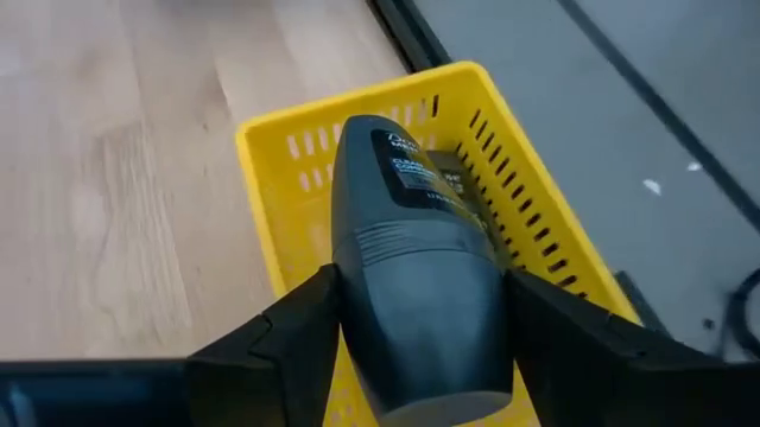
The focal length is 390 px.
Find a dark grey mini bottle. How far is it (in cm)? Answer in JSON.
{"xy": [410, 255], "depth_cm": 9.1}
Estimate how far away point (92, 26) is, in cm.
24.6
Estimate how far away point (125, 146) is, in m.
0.212
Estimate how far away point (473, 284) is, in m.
0.090
